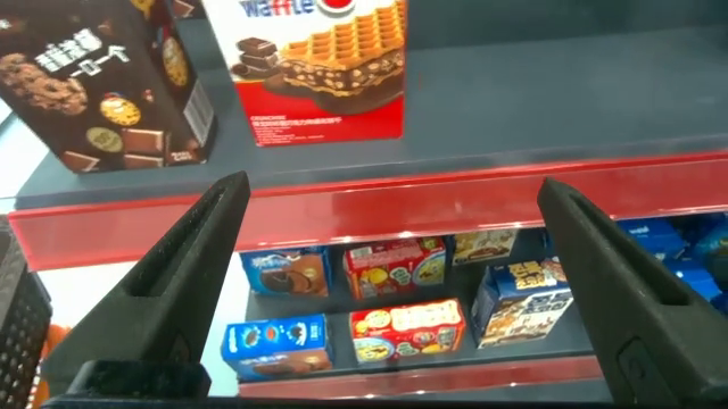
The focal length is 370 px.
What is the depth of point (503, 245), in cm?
50.5
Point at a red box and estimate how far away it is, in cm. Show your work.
Pixel: (418, 328)
Endpoints: (353, 338), (464, 323)
Span in pixels = sqrt((464 - 353)^2 + (338 - 323)^2) = 112 px
Physical span: about 12.7 cm
Distance from the camera = focal length * physical span / span in pixels = 370 * 12.7 / 112 = 42.0 cm
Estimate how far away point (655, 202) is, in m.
0.208
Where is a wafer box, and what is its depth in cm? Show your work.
Pixel: (314, 50)
Endpoints: (230, 73), (403, 73)
Span in pixels = 403 - 230 = 173 px
Physical span: about 8.1 cm
Distance from the camera = focal length * physical span / span in pixels = 370 * 8.1 / 173 = 17.3 cm
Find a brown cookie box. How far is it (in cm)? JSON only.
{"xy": [115, 107], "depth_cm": 18.3}
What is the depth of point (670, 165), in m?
0.197
